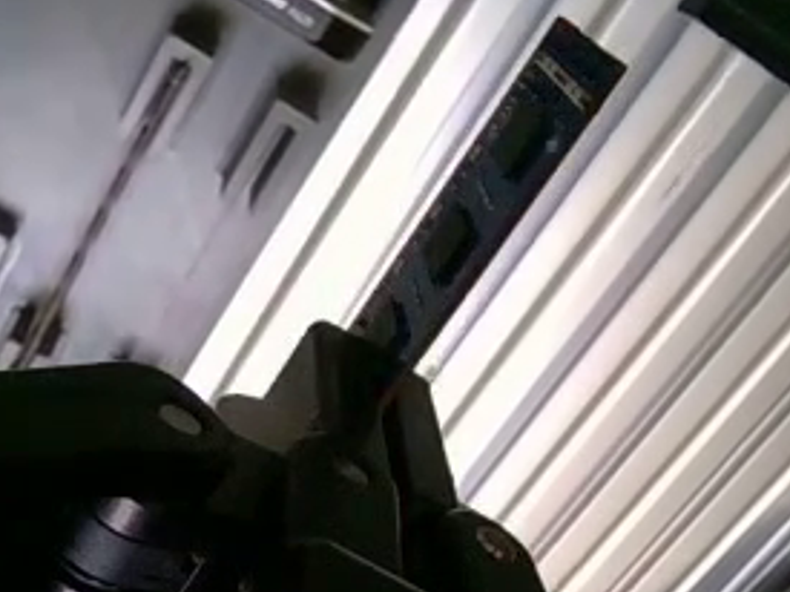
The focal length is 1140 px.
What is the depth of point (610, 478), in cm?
42.1
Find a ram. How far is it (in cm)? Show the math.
Position in the image: (495, 191)
Edges: (390, 344), (591, 42)
Apparent size = √((591 − 390)² + (344 − 42)²) = 363 px
True size ≈ 4.5 cm
Depth = focal length × true size ÷ apparent size = 1140 × 4.5 ÷ 363 = 14.1 cm
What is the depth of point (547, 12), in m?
0.340
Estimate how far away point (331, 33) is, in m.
0.276
